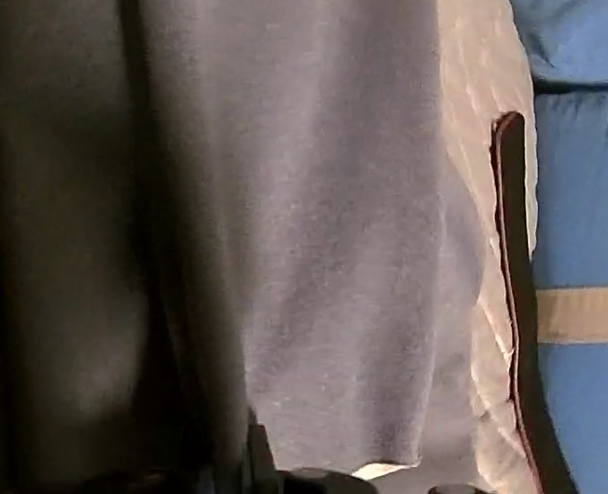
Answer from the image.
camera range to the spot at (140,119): 11 centimetres
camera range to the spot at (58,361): 10 centimetres
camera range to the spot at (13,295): 11 centimetres
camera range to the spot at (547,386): 52 centimetres
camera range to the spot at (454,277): 27 centimetres
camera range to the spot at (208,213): 12 centimetres
